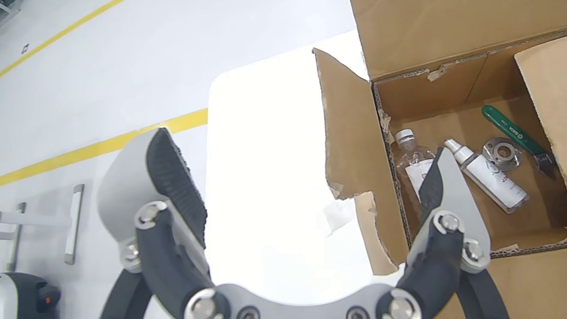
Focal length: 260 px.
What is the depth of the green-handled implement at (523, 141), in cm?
39.3
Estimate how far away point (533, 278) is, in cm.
23.0
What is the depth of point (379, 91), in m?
0.382
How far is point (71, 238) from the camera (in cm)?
148.2
